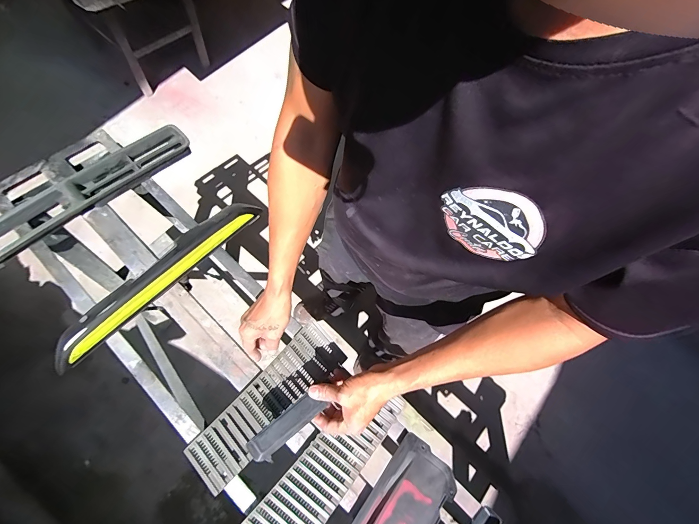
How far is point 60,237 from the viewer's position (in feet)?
2.43

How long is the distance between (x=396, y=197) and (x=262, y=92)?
1.91m

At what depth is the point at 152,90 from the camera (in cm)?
173.9

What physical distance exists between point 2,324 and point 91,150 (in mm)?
1300

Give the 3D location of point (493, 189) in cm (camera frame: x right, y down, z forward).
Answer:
(10.1, -5.1, 22.0)

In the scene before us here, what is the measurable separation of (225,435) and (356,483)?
234 mm

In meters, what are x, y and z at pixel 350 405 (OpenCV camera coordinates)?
(0.001, 0.199, 0.434)

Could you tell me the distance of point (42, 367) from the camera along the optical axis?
1359mm

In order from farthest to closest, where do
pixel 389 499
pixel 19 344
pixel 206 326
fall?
pixel 19 344
pixel 206 326
pixel 389 499

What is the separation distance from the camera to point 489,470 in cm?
121.6

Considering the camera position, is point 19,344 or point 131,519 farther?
point 19,344

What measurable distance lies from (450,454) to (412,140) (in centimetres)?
135.3

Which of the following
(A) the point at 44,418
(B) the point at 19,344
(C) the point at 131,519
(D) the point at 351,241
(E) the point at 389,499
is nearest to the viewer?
(D) the point at 351,241

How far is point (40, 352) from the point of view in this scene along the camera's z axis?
1.43 metres

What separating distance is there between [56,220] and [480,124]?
2.612 ft

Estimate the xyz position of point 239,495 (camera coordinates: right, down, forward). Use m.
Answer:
(-0.175, 0.371, 0.497)

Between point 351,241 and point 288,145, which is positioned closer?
point 288,145

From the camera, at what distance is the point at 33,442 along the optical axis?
45.99 inches

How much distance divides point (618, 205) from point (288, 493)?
22.41 inches

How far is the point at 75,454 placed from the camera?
1174mm

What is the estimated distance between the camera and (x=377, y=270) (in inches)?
16.55

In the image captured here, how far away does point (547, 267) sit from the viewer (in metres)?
0.24

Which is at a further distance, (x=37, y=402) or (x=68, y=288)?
(x=37, y=402)
